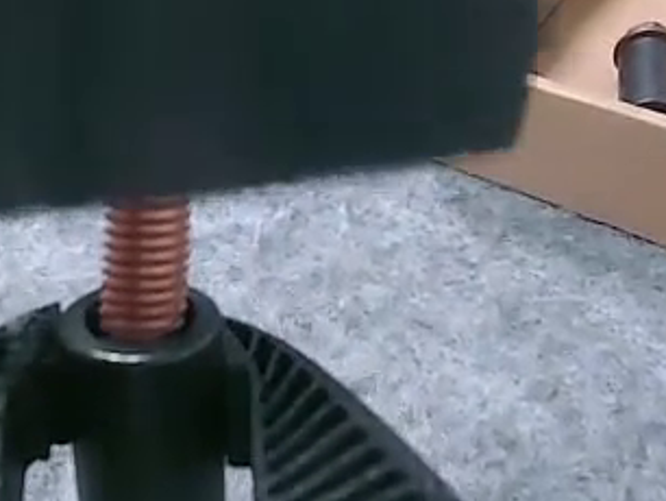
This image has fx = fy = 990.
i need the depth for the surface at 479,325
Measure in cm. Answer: approx. 26.4 cm
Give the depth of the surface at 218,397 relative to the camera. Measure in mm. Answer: approx. 121 mm
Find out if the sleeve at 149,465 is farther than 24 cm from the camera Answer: no
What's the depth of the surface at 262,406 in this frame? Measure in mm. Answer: approx. 112 mm
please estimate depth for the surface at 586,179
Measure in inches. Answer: approx. 11.2 in
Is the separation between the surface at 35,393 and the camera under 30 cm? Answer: yes
